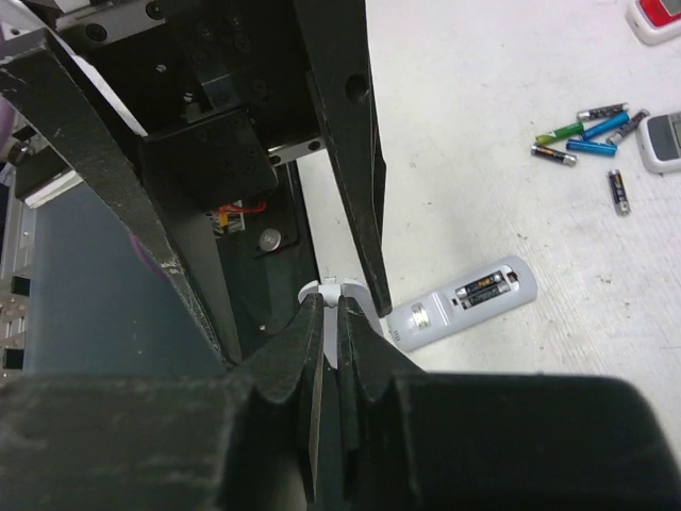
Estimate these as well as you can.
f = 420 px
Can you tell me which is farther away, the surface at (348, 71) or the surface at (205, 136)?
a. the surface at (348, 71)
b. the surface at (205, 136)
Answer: b
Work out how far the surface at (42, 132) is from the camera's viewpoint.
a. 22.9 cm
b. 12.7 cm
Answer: b
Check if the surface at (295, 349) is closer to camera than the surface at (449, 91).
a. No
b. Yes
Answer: b
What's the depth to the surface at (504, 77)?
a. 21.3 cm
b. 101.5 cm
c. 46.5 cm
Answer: c
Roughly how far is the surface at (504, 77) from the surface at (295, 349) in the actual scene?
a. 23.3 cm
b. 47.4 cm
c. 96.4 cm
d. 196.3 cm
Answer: b
